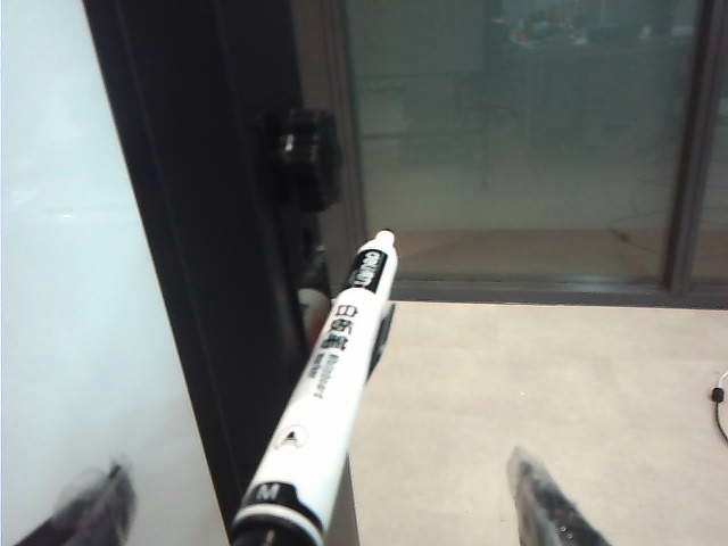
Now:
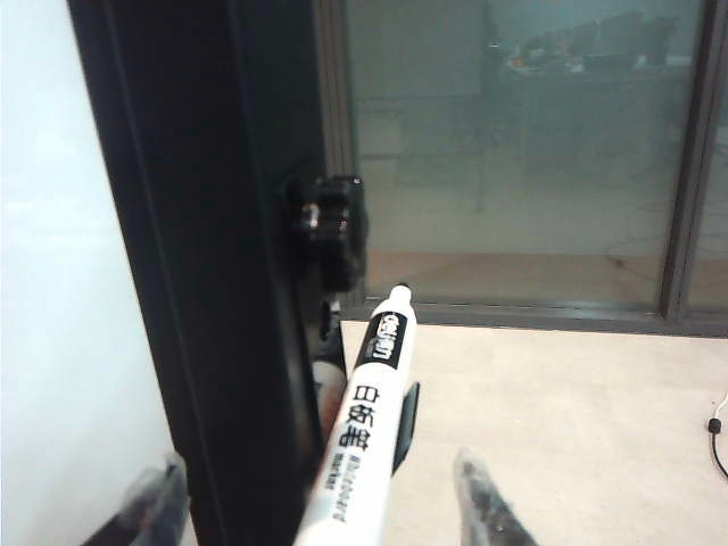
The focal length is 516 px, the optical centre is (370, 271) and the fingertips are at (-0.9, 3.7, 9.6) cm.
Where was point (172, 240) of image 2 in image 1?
[168, 166]
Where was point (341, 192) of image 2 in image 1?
[312, 120]
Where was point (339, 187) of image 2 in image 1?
[310, 116]
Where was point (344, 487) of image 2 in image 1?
[324, 375]
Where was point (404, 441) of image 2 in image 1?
[379, 348]
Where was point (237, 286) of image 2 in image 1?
[225, 205]
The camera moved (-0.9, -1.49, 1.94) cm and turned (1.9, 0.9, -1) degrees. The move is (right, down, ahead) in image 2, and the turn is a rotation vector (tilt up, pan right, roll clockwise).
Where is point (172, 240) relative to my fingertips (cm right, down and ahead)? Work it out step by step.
Match in image 1: (168, 166)
Lens distortion: small
Without the rotation = (168, 166) rotated by (-1.9, -0.9, 1) degrees = (162, 180)
Disparity in y = 180 - 240 = -60 px
Pixels from centre = 180 - 271 = -91 px
Depth = (focal length * move down - pixels from centre * move ahead) / disparity = (516 * (-1.49) - (-91) * 1.94) / (-60) = (-768.84 - (-176.54)) / (-60) = -592.3 / (-60) = 9.9 cm
Right of the camera = (x - centre x) * depth / focal length = (172 - 370) * 9.9 / 516 = -3.8 cm
Down from the camera = (y - centre y) * depth / focal length = (240 - 271) * 9.9 / 516 = -0.6 cm
From the fingertips = (right, down, depth) - fingertips = (-3.8, -0.6, 9.9) - (-0.9, 3.7, 9.6) = (-2.9, -4.3, 0.3) cm
Would closing now pinch that exact spot? no
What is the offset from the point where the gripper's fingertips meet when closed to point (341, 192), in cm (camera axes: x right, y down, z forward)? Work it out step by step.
Match in image 1: (312, 120)
Lens distortion: small
Without the rotation = (312, 120) rotated by (-1.9, -0.9, 1) degrees = (307, 137)
Disparity in y = 137 - 192 = -55 px
Pixels from centre = 137 - 271 = -134 px
Depth = (focal length * move down - pixels from centre * move ahead) / disparity = (516 * (-1.49) - (-134) * 1.94) / (-55) = (-768.84 - (-259.96)) / (-55) = -508.88 / (-55) = 9.3 cm
Right of the camera = (x - centre x) * depth / focal length = (341 - 370) * 9.3 / 516 = -0.5 cm
Down from the camera = (y - centre y) * depth / focal length = (192 - 271) * 9.3 / 516 = -1.4 cm
From the fingertips = (right, down, depth) - fingertips = (-0.5, -1.4, 9.3) - (-0.9, 3.7, 9.6) = (0.4, -5.1, -0.3) cm
Would closing now pinch that exact spot? no
